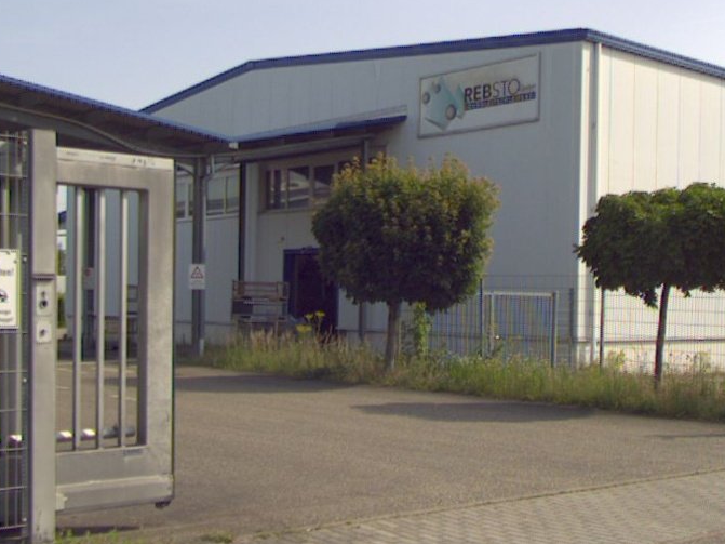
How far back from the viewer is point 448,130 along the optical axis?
2829cm

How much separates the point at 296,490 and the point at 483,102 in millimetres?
20563

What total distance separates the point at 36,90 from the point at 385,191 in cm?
847

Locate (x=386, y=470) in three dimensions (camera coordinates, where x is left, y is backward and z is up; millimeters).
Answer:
(-198, -8954, -1606)

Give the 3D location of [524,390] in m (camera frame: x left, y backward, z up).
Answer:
(-2.52, -16.82, -1.80)

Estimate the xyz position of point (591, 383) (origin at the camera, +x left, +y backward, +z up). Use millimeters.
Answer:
(-3490, -16510, -1650)

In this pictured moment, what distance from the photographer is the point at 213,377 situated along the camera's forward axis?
20.1 metres

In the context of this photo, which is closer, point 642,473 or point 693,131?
point 642,473

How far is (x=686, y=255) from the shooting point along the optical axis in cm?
1469

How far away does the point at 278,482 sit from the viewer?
8.15 meters

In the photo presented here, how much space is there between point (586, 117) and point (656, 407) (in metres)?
11.4

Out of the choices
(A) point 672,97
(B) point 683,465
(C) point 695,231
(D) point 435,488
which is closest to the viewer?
(D) point 435,488

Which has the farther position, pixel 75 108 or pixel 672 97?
pixel 672 97

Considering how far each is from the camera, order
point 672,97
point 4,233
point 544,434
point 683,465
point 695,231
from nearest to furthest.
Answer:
1. point 4,233
2. point 683,465
3. point 544,434
4. point 695,231
5. point 672,97

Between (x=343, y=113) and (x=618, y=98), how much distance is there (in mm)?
8603

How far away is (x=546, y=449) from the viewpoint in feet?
35.1

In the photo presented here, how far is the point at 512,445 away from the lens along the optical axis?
1092 centimetres

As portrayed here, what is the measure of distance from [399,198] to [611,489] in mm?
10972

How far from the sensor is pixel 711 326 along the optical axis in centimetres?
2882

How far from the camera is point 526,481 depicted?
859cm

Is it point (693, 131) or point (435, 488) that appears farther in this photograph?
point (693, 131)

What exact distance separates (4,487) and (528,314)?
837 inches

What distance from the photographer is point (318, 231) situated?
20.3m
